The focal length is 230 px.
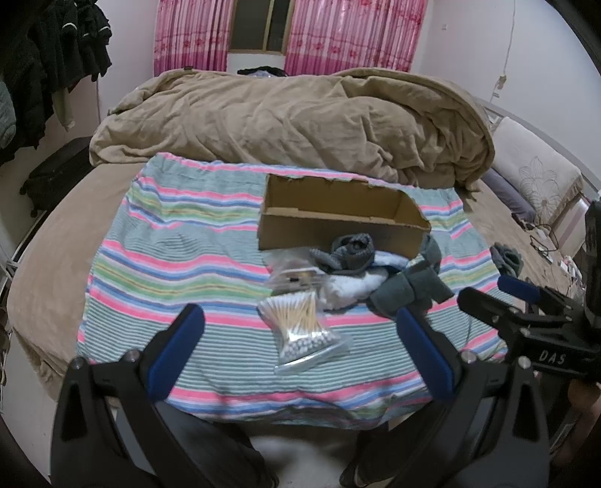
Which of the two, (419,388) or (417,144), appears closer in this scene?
(419,388)

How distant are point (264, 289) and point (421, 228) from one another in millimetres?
239

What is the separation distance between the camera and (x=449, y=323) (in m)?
0.288

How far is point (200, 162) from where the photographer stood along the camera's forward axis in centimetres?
44.7

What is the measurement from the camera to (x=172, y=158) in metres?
0.410

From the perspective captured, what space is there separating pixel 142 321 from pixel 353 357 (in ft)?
0.854

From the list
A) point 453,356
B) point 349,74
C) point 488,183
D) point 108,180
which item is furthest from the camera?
point 488,183

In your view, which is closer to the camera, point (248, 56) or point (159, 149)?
point (159, 149)

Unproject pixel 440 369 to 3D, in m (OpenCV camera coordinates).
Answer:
(0.054, 0.048, 0.066)

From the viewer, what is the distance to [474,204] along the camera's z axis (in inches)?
28.51

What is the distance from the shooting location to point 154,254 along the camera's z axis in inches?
11.63

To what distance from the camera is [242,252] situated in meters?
0.319

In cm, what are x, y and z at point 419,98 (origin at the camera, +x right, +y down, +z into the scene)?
(31.2, -37.6, 45.1)

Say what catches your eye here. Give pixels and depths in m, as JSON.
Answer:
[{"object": "white folded cloth", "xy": [349, 288], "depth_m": 0.250}, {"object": "crumpled tan blanket", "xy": [300, 120], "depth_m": 0.493}, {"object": "dark grey towel", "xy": [405, 285], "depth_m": 0.254}, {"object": "grey dotted sock", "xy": [349, 247], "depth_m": 0.255}, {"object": "striped cloth", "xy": [169, 240], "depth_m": 0.317}]

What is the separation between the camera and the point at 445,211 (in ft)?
1.685

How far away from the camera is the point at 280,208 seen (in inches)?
16.07

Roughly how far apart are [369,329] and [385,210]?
245mm

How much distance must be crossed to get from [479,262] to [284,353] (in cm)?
46.7
